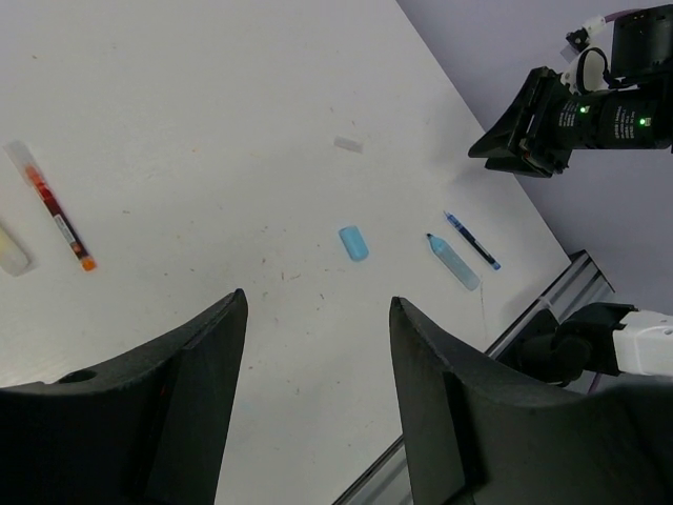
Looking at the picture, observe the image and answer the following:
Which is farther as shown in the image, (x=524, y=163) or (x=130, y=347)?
(x=524, y=163)

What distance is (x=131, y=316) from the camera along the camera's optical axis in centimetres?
38.3

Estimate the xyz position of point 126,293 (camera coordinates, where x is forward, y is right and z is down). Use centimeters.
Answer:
(38.8, -19.8, 3.6)

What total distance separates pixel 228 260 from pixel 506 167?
36.5cm

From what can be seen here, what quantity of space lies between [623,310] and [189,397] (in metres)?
0.534

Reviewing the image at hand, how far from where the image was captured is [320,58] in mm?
614

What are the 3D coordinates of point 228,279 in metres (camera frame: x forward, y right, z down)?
(0.437, -0.113, 0.026)

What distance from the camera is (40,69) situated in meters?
0.423

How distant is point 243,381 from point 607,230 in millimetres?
656

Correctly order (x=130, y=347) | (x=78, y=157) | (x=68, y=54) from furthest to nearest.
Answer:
(x=68, y=54) → (x=78, y=157) → (x=130, y=347)

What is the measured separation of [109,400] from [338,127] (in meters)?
0.560

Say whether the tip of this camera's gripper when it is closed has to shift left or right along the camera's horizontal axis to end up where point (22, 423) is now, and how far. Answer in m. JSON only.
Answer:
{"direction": "left", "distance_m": 0.031}

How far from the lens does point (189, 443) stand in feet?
0.305

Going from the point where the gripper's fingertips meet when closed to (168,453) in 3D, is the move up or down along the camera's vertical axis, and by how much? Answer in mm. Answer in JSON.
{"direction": "down", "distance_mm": 22}

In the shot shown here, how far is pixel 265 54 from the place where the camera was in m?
0.568

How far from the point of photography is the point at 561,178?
723 millimetres

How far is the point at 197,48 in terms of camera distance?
520 mm

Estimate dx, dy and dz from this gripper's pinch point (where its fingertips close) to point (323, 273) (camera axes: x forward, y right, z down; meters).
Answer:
(0.342, -0.008, 0.003)

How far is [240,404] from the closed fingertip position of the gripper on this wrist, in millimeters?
295

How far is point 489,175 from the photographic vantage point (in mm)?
700

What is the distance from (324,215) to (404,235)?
0.121 metres

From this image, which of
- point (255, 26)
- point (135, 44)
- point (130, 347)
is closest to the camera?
point (130, 347)

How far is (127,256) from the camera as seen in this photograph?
0.400 meters

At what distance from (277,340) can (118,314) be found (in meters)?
0.156

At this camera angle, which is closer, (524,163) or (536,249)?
(524,163)

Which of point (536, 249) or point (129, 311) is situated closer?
point (129, 311)

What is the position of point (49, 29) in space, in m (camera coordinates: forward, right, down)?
(0.442, -0.309, -0.244)
